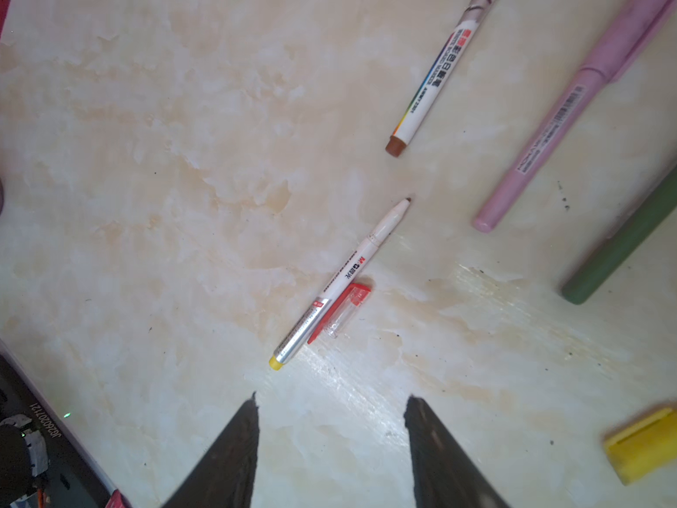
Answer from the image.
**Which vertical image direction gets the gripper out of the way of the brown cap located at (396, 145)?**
down

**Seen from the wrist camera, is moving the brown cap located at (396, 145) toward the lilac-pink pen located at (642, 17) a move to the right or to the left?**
right

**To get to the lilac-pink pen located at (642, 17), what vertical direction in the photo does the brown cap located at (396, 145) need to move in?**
up

